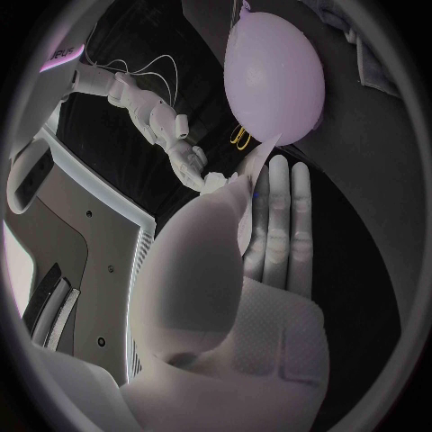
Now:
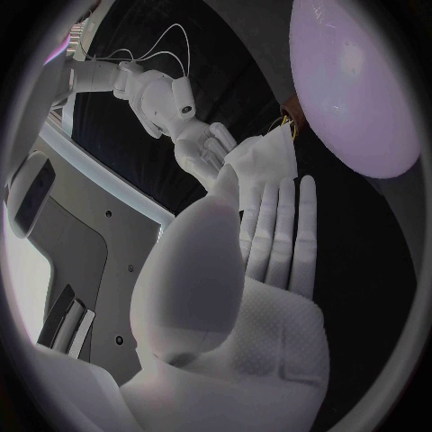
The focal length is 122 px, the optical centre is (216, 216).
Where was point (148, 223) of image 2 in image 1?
[128, 225]
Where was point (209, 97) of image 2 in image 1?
[188, 107]
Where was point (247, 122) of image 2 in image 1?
[222, 131]
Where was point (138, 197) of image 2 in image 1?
[118, 199]
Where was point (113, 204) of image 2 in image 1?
[94, 204]
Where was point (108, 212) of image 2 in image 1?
[88, 212]
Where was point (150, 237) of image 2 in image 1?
[130, 238]
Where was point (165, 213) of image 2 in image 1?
[144, 216]
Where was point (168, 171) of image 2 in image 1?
[148, 174]
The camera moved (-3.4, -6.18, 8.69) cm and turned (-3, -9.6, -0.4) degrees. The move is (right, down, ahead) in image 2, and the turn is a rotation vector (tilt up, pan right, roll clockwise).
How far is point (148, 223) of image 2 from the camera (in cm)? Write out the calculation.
Match in image 1: (128, 225)
Lens distortion: too large to triangulate
Depth ≈ 146.4 cm
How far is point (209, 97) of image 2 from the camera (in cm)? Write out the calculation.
Match in image 1: (188, 107)
Lens distortion: too large to triangulate
Depth ≈ 82.4 cm
